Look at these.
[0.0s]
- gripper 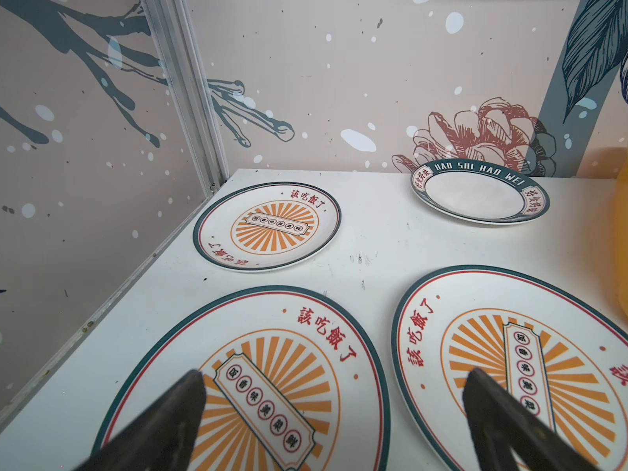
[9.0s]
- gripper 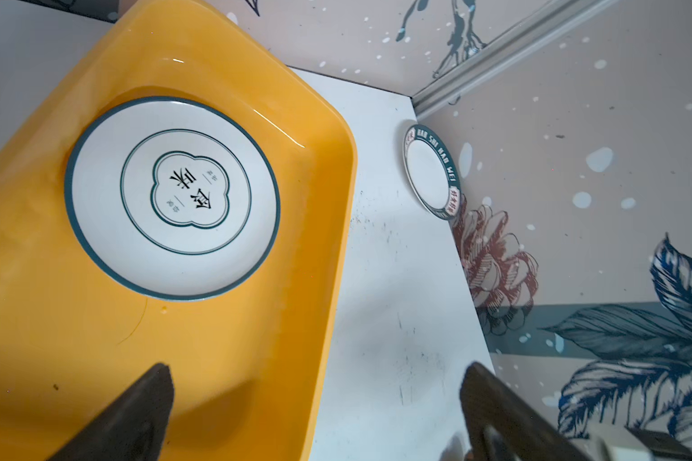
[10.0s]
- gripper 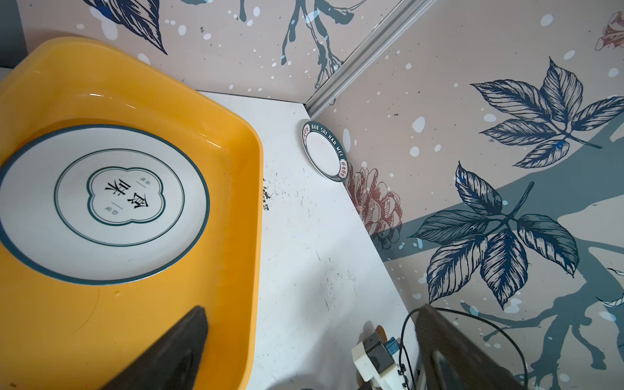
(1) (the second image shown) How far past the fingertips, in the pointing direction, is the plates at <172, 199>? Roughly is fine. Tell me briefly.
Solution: 184 mm forward.
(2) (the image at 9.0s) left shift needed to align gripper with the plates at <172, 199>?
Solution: Yes
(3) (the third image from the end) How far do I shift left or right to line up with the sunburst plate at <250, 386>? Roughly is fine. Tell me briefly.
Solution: Should be 58 mm to the left.
